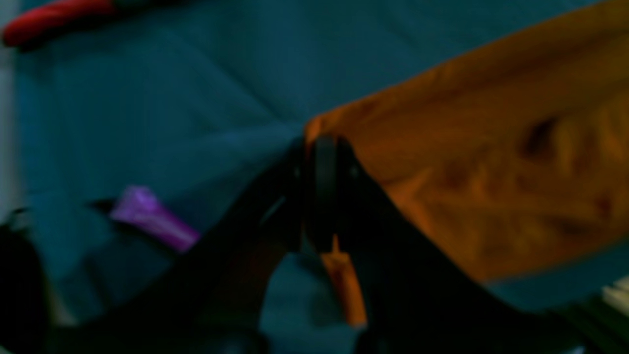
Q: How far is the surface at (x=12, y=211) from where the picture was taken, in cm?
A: 18.0 cm.
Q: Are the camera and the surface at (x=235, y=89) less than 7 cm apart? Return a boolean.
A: False
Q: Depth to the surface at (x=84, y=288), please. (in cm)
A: 17.9 cm.
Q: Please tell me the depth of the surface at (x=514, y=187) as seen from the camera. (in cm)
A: 17.1 cm.
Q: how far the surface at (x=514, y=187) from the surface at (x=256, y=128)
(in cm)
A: 17.1 cm.
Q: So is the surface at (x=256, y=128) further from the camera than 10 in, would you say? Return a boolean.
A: False
